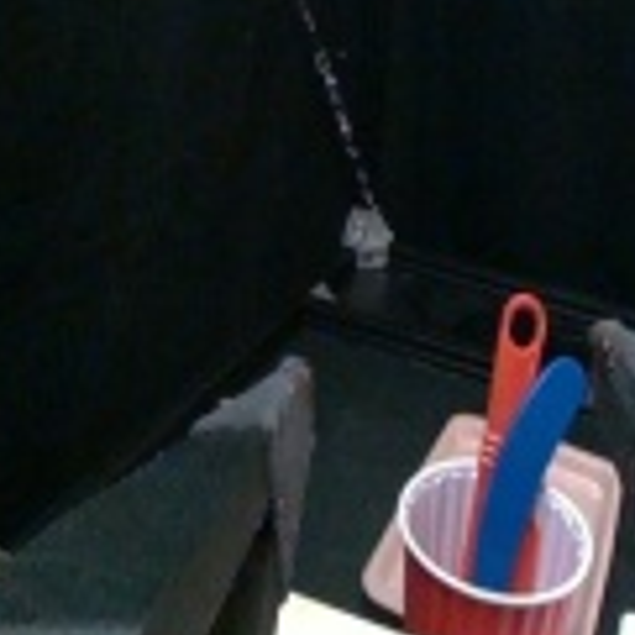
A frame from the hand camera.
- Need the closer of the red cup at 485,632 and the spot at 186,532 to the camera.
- the spot at 186,532
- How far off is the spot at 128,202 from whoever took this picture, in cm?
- 56.7 cm
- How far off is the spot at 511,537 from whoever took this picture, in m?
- 0.367 m
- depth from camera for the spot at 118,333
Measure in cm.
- 58.2 cm
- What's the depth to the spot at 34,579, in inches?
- 3.4 in
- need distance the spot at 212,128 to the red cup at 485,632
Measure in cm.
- 38.4 cm
